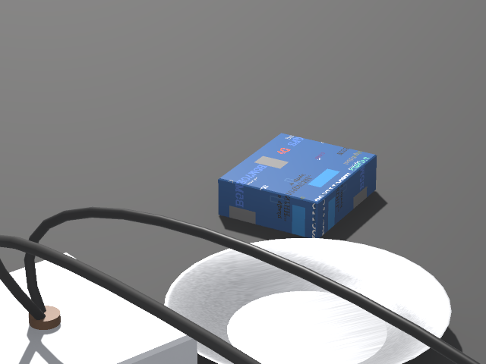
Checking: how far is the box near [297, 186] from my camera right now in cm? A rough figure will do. 110
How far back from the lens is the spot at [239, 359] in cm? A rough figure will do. 63
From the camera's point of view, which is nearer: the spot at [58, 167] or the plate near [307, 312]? plate near [307, 312]
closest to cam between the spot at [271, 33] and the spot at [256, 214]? spot at [256, 214]
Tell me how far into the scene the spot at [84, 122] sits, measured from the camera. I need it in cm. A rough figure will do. 126
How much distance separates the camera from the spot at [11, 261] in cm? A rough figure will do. 107
